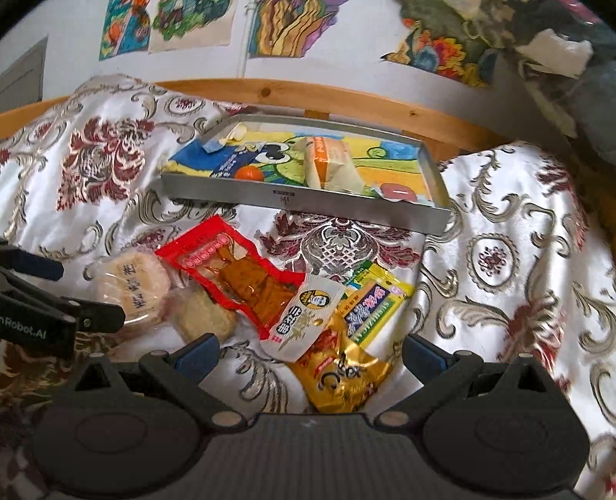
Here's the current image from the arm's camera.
**Could you tell me how far apart the red tofu packet @ (238, 277) and the gold packet @ (340, 378) really are? Answer in meters. A rough figure will do.**
0.12 meters

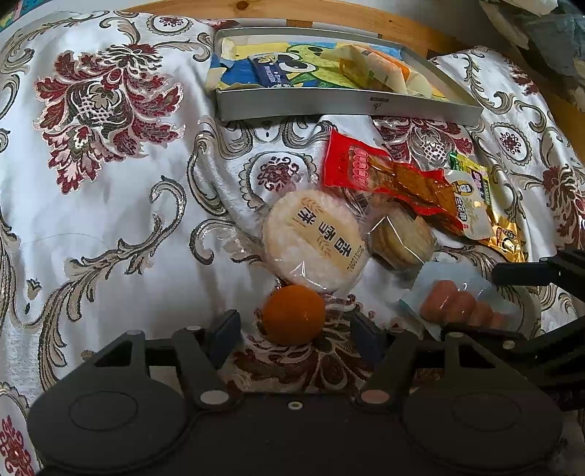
**Could you tell me how far apart the round rice cracker pack @ (314, 241) and the small orange fruit @ (294, 314) really are? Answer in meters. A rough figure will do.**
0.05 meters

